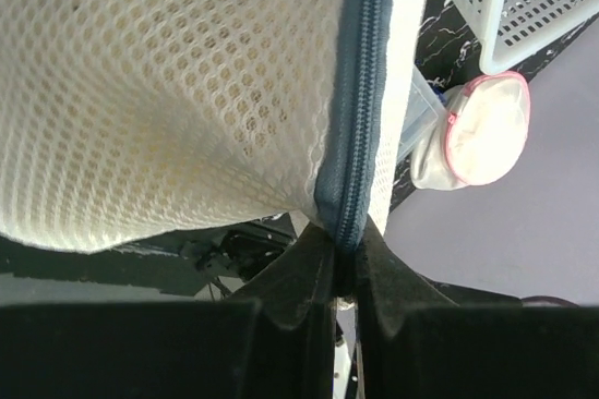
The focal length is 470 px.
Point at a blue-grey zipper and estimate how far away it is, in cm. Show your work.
Pixel: (348, 166)
Opposite edges: (337, 69), (385, 76)
Size in the image = sqrt((385 - 337)^2 + (76 - 69)^2) = 49 px
True size ≈ 1.0 cm
Distance from the camera = focal length * true size / size in the image = 470 * 1.0 / 49 = 9.6 cm
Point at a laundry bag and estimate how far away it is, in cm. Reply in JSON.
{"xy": [156, 45], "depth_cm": 11.8}
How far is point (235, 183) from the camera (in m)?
0.129
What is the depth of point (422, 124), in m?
0.569
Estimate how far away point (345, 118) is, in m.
0.102
